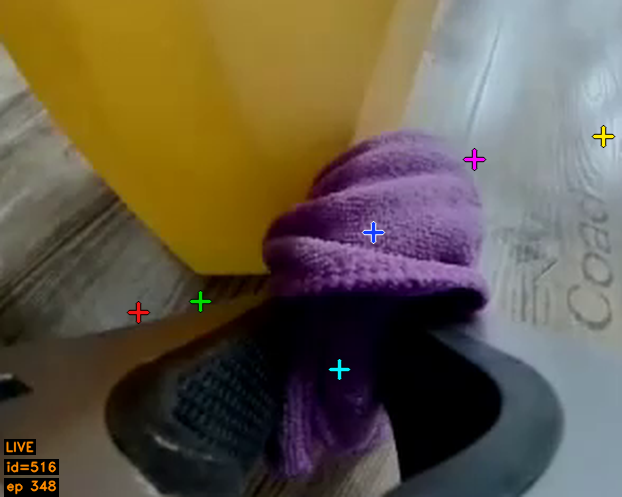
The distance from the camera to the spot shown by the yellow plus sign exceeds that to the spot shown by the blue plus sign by 16.0 centimeters.
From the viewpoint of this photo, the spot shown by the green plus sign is 19.1 centimeters away.
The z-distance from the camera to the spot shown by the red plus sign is 18.8 centimeters.
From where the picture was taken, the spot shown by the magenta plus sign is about 24.0 centimeters away.
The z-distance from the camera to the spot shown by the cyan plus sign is 10.1 centimeters.
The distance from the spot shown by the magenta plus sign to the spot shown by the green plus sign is 23.0 centimeters.
